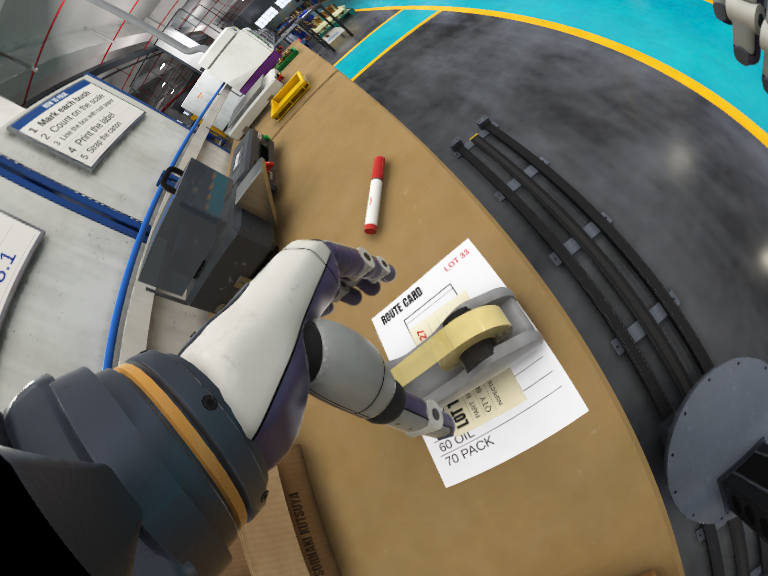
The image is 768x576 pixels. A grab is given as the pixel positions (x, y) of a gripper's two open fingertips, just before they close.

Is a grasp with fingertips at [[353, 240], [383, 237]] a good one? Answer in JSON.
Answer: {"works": false, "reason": "slips"}

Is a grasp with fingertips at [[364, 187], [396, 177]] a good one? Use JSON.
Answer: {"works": true}

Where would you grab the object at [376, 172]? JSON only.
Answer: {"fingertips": [[364, 197], [394, 190]]}

